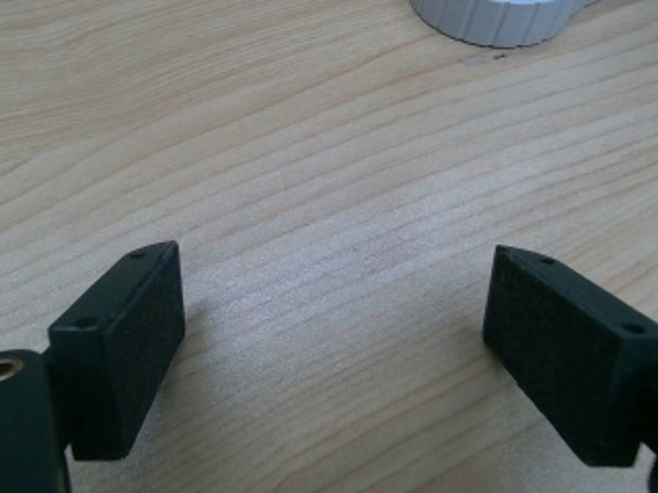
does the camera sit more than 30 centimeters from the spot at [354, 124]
no

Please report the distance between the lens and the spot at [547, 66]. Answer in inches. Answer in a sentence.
From the lens, the spot at [547, 66] is about 6.4 inches away.

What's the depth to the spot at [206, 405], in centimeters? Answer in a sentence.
Measured from the camera, the spot at [206, 405] is 10.0 centimeters away.

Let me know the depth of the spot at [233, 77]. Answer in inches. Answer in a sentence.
The distance between the lens and the spot at [233, 77] is 5.8 inches.

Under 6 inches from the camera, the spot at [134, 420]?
yes

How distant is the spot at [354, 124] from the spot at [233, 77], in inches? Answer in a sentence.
In the real scene, the spot at [233, 77] and the spot at [354, 124] are separated by 1.8 inches, point to point.

